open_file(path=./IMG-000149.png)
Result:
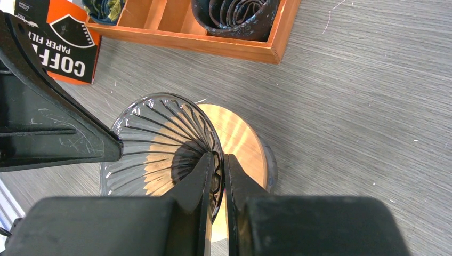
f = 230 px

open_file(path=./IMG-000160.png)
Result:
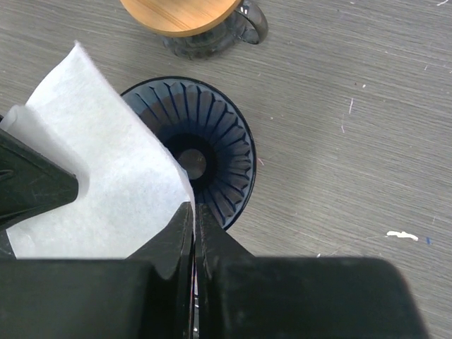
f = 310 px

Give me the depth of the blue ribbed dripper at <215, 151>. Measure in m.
0.211

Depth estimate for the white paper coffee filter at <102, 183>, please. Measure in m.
0.149

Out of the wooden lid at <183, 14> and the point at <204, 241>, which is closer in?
point at <204, 241>

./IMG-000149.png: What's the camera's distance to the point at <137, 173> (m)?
0.189

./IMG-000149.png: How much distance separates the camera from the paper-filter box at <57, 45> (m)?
0.387

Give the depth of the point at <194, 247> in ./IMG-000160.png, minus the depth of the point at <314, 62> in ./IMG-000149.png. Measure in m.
-0.180

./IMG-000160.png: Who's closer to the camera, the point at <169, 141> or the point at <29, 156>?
point at <29, 156>

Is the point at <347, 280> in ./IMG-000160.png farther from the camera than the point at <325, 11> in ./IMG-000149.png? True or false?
false

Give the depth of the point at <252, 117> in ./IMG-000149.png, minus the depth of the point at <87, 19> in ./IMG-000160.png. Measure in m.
-0.067

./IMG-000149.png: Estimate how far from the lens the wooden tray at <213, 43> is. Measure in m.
0.292

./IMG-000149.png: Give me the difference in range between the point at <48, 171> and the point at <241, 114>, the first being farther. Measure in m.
0.166

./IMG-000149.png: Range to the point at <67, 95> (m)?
0.169

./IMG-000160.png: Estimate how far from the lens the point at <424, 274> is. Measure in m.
0.345

